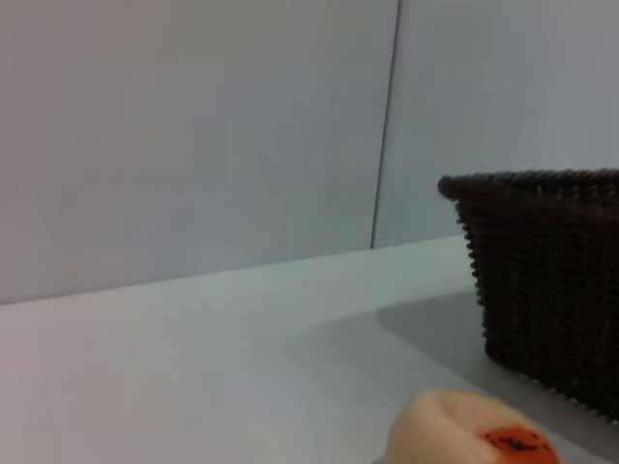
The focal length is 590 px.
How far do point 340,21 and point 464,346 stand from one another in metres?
0.255

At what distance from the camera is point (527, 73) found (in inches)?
22.34

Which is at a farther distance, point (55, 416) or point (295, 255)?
point (295, 255)

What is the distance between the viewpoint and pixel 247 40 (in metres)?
0.412

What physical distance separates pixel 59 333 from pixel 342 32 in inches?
11.56

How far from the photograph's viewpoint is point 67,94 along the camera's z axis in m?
0.357

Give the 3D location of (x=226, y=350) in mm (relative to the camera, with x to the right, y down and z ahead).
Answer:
(-45, 68, 345)

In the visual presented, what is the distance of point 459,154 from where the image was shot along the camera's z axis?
559 mm

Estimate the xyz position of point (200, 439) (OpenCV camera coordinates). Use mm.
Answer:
(-46, 92, 265)

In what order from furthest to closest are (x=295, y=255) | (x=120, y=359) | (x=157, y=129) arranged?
(x=295, y=255), (x=157, y=129), (x=120, y=359)

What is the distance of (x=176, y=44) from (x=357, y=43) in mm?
149

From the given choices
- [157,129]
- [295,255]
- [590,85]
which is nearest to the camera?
[157,129]

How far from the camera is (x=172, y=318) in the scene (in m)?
0.381

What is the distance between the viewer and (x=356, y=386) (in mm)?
317

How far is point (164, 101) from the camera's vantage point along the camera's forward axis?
15.45 inches

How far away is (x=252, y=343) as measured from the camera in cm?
35.5

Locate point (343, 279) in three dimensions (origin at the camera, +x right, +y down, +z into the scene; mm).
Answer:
(33, 36, 469)

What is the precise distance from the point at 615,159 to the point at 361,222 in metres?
0.366

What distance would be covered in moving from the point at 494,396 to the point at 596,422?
4.9cm

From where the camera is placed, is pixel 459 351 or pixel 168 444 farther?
pixel 459 351

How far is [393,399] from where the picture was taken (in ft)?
1.006

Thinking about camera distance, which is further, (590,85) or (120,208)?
(590,85)
